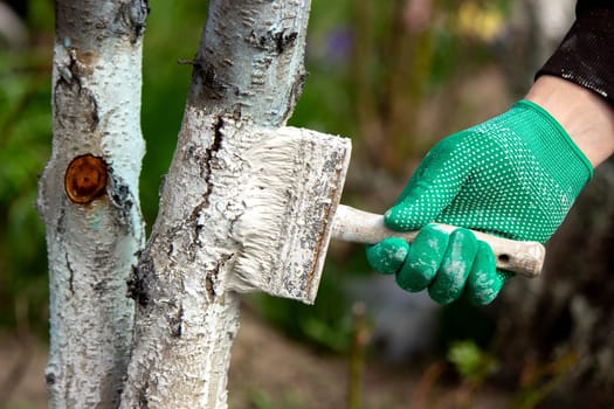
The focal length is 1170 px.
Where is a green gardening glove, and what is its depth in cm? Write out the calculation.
Pixel: (484, 199)
Endpoints: (398, 278), (564, 131)
Size in the image = √((564 - 398)² + (278 - 131)²) = 222 px
Physical size ≈ 18.0 cm
Distance from the camera = focal length · physical size / size in the image = 1170 · 18.0 / 222 = 94.9 cm
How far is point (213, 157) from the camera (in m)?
0.868
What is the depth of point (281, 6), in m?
0.839
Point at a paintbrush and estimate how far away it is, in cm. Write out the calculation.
Pixel: (316, 216)
Endpoints: (243, 202), (543, 258)
Size in the image = √((543 - 243)² + (258 - 202)²) = 305 px
Physical size ≈ 22.8 cm
Distance from the camera = focal length · physical size / size in the image = 1170 · 22.8 / 305 = 87.5 cm
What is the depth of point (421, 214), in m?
0.914
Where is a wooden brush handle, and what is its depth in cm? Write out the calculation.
Pixel: (377, 233)
Endpoints: (335, 221), (543, 258)
Size in the image = √((543 - 335)² + (258 - 221)²) = 211 px
Physical size ≈ 16.5 cm
Distance from the camera = focal length · physical size / size in the image = 1170 · 16.5 / 211 = 91.5 cm
